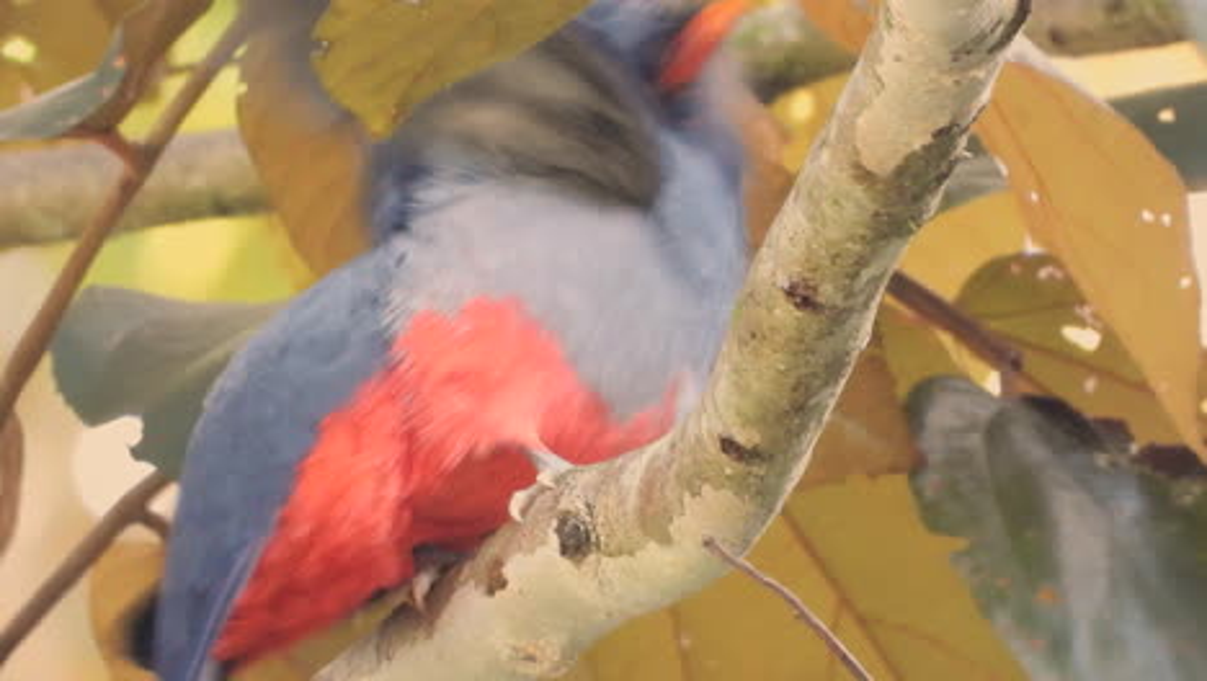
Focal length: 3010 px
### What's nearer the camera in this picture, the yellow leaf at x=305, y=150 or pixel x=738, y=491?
Pixel x=738, y=491

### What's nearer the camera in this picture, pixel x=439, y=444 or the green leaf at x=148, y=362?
Pixel x=439, y=444

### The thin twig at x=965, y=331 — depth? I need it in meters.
0.751 meters

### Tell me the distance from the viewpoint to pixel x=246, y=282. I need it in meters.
0.847 meters

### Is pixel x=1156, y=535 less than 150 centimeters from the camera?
Yep

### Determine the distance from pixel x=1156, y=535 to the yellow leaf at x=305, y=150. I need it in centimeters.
22.1 centimeters

